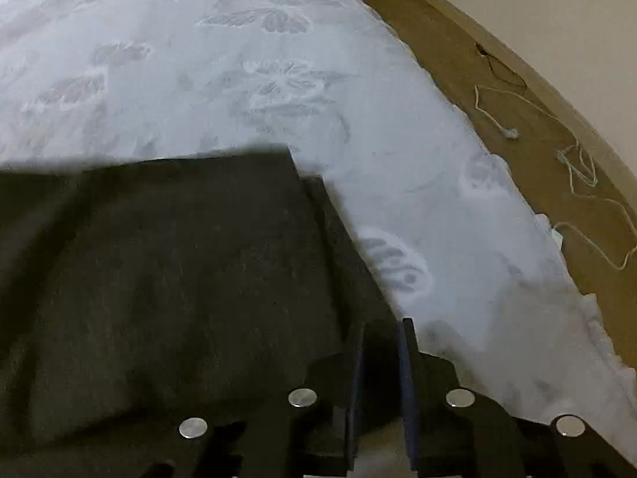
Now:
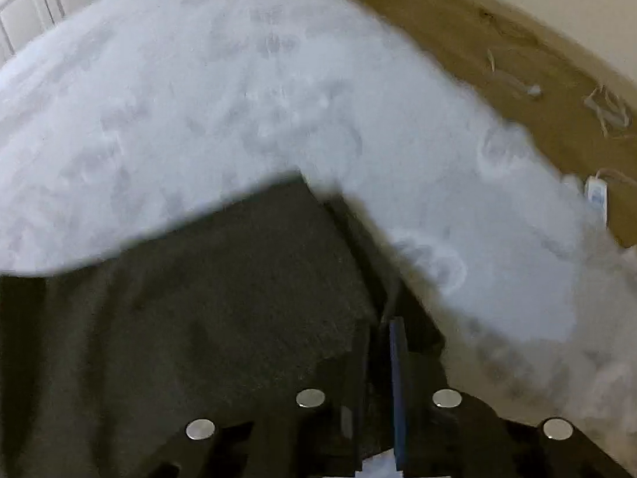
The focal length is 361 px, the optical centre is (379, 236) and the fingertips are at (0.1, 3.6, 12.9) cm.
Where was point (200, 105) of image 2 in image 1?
[195, 63]
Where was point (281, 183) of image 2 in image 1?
[263, 152]
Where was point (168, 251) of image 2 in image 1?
[131, 191]
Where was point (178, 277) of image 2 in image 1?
[133, 224]
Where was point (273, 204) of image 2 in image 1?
[249, 175]
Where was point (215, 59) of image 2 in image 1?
[220, 23]
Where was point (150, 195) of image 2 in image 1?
[124, 137]
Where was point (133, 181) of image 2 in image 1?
[110, 120]
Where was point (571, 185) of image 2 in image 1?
[542, 224]
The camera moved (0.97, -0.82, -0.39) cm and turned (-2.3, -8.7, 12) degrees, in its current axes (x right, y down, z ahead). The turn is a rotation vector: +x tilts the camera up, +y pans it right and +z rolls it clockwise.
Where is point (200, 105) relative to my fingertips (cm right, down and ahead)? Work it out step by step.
In image 1: (195, 63)
Lens distortion: too large to triangulate
Depth by eye ≈ 21.2 cm
Right of the camera ≈ -12.2 cm
Down from the camera ≈ -8.9 cm
Offset = (right, down, depth) − fingertips = (-12.2, -8.9, 21.2) − (0.1, 3.6, 12.9) = (-12.3, -12.5, 8.3) cm
Between the fingers? no
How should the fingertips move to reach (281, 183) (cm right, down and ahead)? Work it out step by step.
In image 1: (263, 152)
Lens distortion: too large to triangulate
Depth by eye ≈ 16.3 cm
Right of the camera ≈ -4.6 cm
Down from the camera ≈ -2.5 cm
Offset = (right, down, depth) − fingertips = (-4.6, -2.5, 16.3) − (0.1, 3.6, 12.9) = (-4.7, -6.1, 3.4) cm
Between the fingers? no
